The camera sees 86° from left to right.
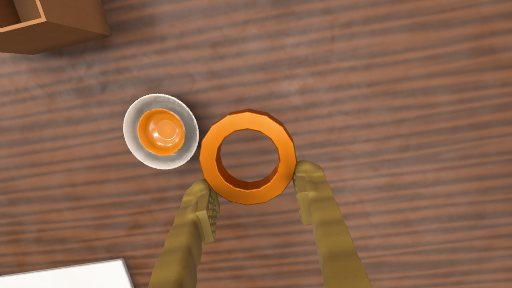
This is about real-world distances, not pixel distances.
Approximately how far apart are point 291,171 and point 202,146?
0.05m

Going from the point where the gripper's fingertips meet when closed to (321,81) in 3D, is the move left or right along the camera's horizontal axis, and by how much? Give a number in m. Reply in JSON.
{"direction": "right", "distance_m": 0.103}

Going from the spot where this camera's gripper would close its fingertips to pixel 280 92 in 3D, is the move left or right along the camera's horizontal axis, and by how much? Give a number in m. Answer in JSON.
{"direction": "right", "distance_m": 0.040}

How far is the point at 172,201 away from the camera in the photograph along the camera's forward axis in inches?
19.65

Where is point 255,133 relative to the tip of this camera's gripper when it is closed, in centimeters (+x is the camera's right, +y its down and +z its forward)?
(0.0, -4.6, 28.7)

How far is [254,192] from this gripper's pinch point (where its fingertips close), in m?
0.008

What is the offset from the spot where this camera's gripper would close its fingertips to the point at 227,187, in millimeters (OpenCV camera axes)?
(-17, -3, -8)

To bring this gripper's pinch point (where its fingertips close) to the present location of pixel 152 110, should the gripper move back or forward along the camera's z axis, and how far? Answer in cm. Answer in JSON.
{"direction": "forward", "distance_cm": 24.9}

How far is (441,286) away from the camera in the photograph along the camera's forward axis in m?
0.51

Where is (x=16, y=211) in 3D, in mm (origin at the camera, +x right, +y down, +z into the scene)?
(-458, 129, 525)

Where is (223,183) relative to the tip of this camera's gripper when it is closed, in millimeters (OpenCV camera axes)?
(-19, -5, -8)

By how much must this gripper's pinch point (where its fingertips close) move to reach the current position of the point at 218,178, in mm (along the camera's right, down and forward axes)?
(-22, -8, -9)

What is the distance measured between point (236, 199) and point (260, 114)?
0.175 feet

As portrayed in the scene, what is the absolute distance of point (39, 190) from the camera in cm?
51.1

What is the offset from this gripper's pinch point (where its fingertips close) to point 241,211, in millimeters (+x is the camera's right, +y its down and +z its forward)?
(-26, 93, 324)

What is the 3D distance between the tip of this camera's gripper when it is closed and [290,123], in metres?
0.29

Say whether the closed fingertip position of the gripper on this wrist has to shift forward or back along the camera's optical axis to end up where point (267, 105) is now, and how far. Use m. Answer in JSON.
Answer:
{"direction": "forward", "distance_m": 0.274}

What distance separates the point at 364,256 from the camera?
19.78 inches

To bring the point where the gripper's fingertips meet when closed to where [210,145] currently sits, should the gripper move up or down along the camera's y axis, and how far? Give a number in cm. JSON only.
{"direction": "up", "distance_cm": 2.8}

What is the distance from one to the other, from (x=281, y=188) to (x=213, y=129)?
52mm
